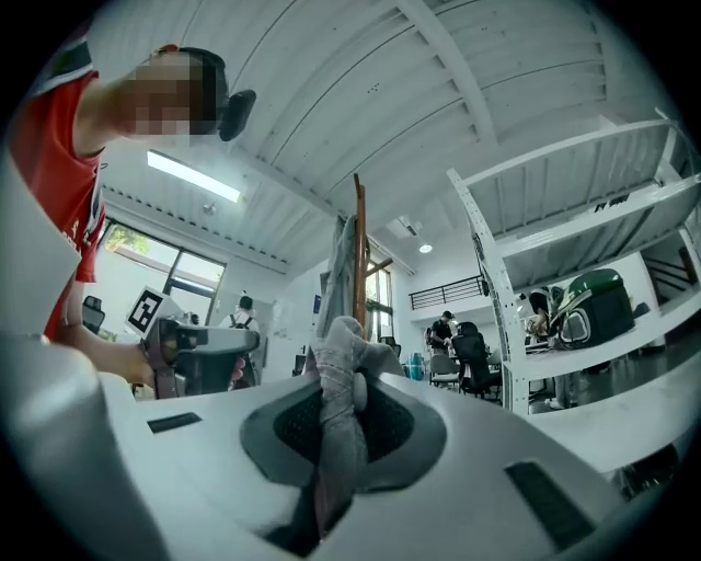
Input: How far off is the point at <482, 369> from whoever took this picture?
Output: about 5 feet
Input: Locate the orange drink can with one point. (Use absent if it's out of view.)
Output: absent
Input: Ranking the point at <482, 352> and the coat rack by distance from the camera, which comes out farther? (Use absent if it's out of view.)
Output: the point at <482, 352>
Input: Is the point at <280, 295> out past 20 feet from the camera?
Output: no
